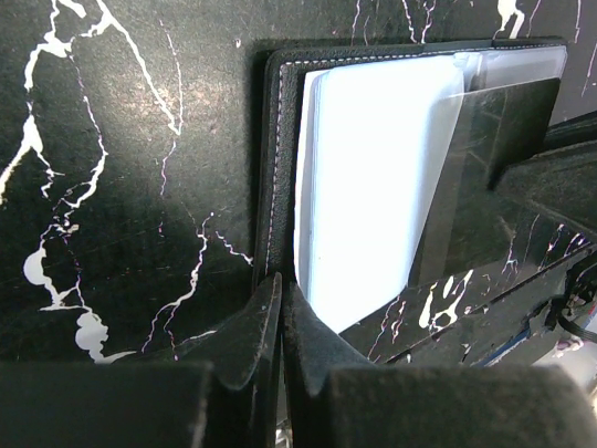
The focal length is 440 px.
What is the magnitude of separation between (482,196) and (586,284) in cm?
28.0

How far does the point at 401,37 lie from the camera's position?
13.8 cm

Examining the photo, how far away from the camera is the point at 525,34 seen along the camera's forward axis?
6.99 inches

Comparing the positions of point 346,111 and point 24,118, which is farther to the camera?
point 346,111

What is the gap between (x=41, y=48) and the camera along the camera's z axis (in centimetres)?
8.4

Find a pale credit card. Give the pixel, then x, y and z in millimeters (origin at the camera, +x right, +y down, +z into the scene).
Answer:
(373,186), at (25, -13, 148)

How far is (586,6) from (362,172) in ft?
0.470

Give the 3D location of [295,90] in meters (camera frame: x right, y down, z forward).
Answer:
(-0.001, -0.036, 0.116)

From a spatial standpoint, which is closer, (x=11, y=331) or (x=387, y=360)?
(x=11, y=331)

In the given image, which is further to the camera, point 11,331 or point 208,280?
point 208,280

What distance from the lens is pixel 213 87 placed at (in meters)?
0.108

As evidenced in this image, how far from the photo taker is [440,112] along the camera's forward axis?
0.151 meters

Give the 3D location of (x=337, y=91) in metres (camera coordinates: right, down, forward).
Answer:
(0.011, -0.037, 0.123)

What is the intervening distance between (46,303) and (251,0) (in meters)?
0.091

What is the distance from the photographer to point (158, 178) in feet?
0.362

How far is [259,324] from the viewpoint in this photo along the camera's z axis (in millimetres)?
100

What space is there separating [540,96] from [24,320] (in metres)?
0.188

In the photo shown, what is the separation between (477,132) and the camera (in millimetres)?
162
